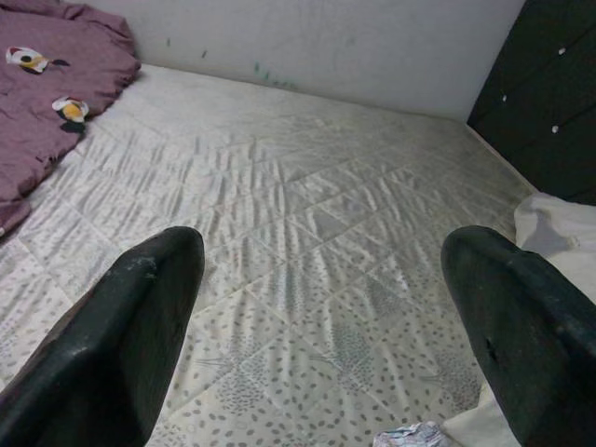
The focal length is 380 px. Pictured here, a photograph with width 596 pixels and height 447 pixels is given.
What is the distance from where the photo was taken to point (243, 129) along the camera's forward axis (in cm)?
99.6

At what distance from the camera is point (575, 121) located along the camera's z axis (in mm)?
988

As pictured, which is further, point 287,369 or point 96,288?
point 287,369

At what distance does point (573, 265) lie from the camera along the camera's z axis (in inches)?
21.83

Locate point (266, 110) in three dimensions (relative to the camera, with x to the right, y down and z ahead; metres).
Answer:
(-0.095, -0.341, 1.135)

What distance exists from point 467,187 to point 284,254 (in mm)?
614

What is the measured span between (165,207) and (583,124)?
1036mm

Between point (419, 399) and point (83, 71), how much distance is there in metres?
1.08

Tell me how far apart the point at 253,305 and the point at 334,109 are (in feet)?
2.95

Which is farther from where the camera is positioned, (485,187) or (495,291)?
(485,187)

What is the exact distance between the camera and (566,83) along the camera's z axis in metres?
1.02

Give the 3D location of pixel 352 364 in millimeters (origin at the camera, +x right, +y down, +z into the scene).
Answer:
(71, 184, 498)

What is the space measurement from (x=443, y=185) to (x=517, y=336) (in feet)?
3.23

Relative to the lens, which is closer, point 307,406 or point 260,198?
point 307,406

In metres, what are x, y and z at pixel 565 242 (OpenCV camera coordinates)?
(0.441, 0.030, 0.620)

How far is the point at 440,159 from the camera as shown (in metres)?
1.12

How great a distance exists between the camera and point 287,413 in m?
0.43

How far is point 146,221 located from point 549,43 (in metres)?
1.20

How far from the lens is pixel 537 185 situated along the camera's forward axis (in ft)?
3.55

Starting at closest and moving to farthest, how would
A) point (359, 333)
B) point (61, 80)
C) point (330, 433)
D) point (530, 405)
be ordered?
point (530, 405)
point (330, 433)
point (359, 333)
point (61, 80)

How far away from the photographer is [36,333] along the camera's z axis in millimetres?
449

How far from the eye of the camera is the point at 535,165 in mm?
1096

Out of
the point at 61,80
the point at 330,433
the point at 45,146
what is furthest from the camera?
the point at 61,80
